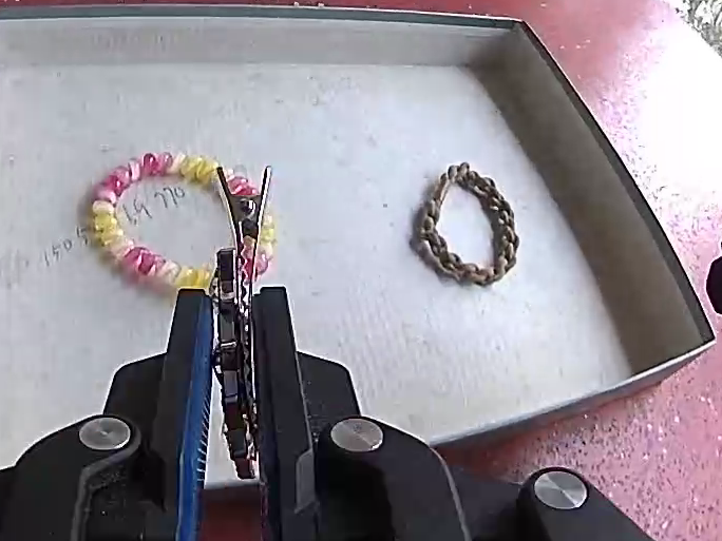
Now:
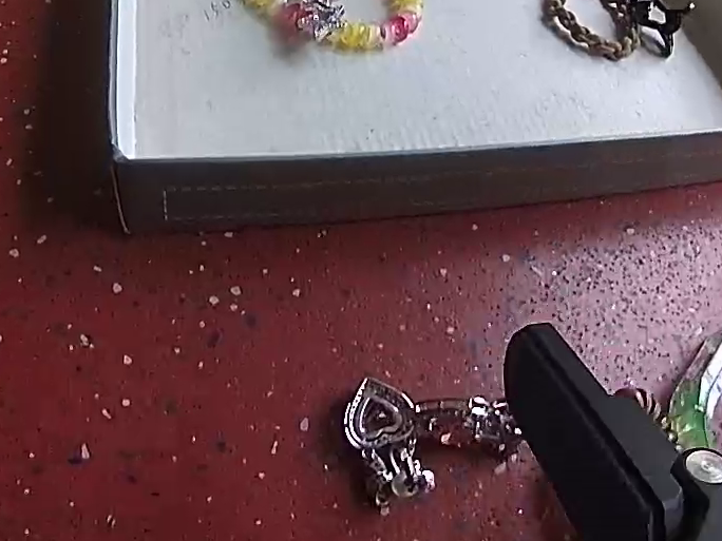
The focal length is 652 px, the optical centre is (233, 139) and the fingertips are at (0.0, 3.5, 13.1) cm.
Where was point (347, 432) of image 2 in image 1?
out of view
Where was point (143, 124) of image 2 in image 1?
out of view
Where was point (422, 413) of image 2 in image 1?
out of view
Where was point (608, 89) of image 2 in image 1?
[472, 326]
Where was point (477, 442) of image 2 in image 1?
out of view
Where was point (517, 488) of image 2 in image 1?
out of view
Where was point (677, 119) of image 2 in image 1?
[546, 359]
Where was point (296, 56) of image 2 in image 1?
[137, 309]
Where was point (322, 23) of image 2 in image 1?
[166, 271]
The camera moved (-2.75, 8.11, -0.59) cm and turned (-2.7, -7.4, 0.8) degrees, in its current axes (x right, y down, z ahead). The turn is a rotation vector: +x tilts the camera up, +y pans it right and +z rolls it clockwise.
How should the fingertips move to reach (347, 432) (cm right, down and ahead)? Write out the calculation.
Match in image 1: out of view, so can't triangulate
Estimated depth ≈ 14.7 cm
Right of the camera ≈ 2.8 cm
Down from the camera ≈ 7.2 cm
From the fingertips = (right, down, depth) - fingertips = (2.8, 7.2, 14.7) - (0.0, 3.5, 13.1) = (2.8, 3.7, 1.6) cm
Between the fingers? no
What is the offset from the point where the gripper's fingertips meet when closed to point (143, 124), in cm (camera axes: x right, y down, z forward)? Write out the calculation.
Match in image 1: out of view, so can't triangulate
Estimated depth ≈ 21.1 cm
Right of the camera = (x - centre x) * depth / focal length = (143 - 233) * 21.1 / 652 = -2.9 cm
Down from the camera = (y - centre y) * depth / focal length = (124 - 139) * 21.1 / 652 = -0.5 cm
From the fingertips = (right, down, depth) - fingertips = (-2.9, -0.5, 21.1) - (0.0, 3.5, 13.1) = (-2.9, -4.0, 8.0) cm
Between the fingers? no
